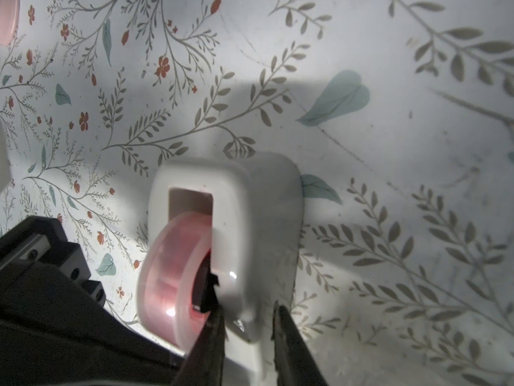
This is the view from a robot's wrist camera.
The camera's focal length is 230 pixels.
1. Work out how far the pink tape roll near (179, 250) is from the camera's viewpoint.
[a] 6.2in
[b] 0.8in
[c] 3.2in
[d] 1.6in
[c]
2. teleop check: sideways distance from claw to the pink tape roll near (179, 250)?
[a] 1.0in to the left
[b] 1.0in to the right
[a]
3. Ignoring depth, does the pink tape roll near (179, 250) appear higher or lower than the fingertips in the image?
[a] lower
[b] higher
[b]
